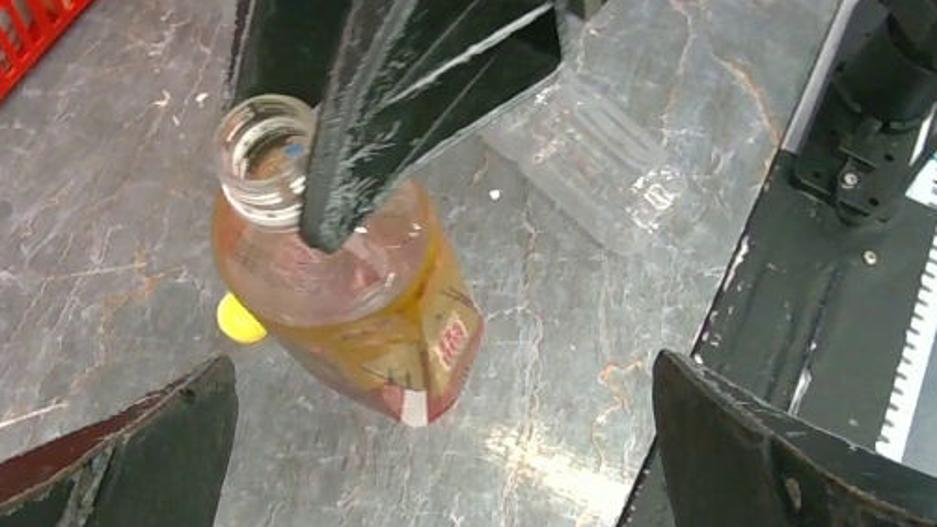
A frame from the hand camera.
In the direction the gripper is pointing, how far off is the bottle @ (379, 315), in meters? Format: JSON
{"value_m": 0.045}
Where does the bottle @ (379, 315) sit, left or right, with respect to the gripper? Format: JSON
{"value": "left"}
